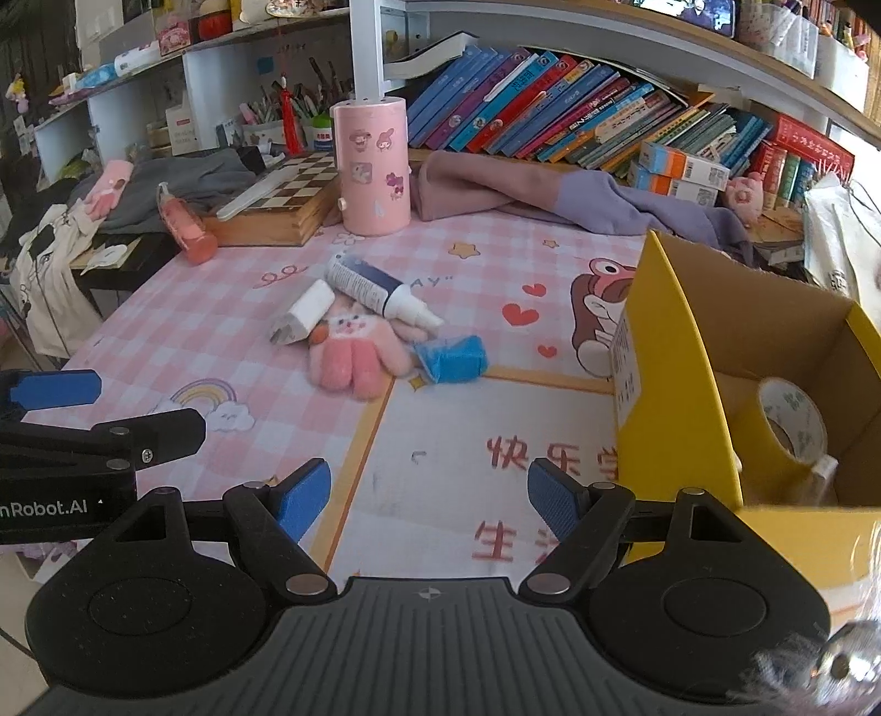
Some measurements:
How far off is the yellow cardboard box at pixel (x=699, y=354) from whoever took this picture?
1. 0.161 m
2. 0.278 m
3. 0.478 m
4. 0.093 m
1.
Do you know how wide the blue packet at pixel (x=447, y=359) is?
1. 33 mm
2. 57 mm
1.
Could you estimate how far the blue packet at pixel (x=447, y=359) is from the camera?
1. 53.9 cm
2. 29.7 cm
2.
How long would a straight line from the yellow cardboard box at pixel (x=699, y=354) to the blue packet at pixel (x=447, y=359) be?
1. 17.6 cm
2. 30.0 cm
1.
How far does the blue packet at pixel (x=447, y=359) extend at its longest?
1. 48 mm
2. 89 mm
1.
